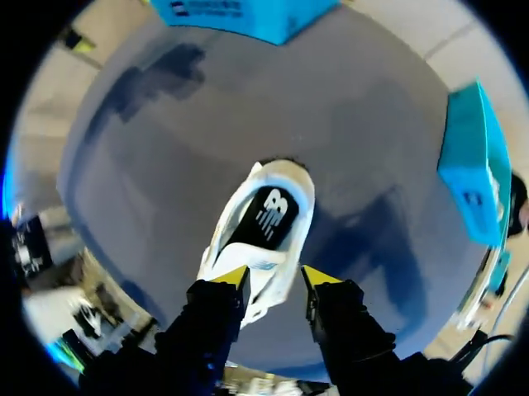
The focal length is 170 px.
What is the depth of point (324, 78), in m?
0.234
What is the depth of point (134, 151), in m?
0.237
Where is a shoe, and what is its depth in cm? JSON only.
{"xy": [261, 230], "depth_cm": 21.0}
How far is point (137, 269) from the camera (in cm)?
25.8
